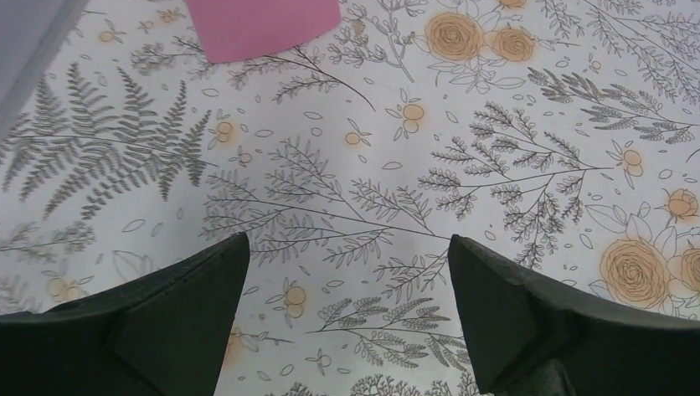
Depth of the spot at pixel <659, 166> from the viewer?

8.7 inches

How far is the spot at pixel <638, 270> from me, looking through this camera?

8.0 inches

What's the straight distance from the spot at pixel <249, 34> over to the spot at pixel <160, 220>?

4.8 inches

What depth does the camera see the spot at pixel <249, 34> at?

8.5 inches

